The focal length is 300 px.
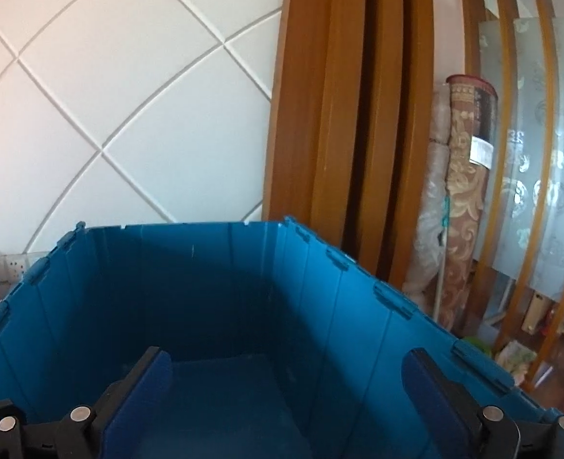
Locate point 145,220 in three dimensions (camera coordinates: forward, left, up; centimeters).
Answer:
(69.7, 34.0, 2.9)

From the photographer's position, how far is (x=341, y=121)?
2.108 ft

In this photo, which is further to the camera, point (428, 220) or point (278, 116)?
point (428, 220)

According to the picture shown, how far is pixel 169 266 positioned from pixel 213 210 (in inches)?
12.16

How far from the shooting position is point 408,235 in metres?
0.773

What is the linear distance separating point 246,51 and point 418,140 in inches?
19.49

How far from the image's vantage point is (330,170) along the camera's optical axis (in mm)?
668

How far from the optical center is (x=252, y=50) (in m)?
0.670

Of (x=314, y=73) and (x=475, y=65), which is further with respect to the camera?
(x=475, y=65)

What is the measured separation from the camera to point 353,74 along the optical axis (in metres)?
0.618

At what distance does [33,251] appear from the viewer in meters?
0.591

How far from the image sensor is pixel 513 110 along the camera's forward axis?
81.2 cm

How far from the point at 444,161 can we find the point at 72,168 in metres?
1.042

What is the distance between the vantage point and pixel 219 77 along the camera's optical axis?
664 millimetres

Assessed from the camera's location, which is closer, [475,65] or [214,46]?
[214,46]

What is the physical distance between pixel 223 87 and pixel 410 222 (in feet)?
1.971

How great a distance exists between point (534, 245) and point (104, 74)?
1381 millimetres

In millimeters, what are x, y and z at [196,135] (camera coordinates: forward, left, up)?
(687, 206, 231)

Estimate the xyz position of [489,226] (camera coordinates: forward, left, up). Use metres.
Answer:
(0.885, -0.737, 0.033)

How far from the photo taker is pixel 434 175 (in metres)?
0.807

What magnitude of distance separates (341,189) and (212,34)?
1.672 ft
